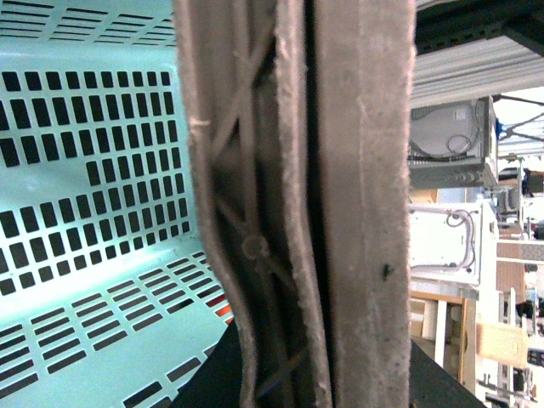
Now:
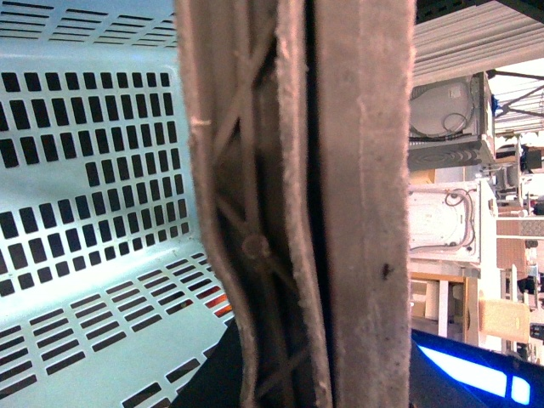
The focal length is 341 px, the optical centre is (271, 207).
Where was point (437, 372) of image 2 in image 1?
on the gripper
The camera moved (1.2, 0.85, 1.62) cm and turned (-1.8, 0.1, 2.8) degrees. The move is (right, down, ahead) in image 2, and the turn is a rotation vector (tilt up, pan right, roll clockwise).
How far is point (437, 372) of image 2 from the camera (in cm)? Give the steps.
In image 1: it moves with the camera, so can't triangulate
Depth by eye ≈ 6.3 cm
